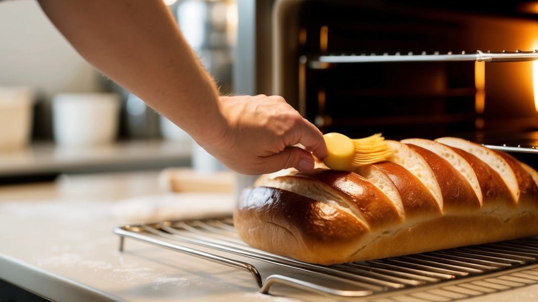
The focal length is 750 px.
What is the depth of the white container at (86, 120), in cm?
317.2
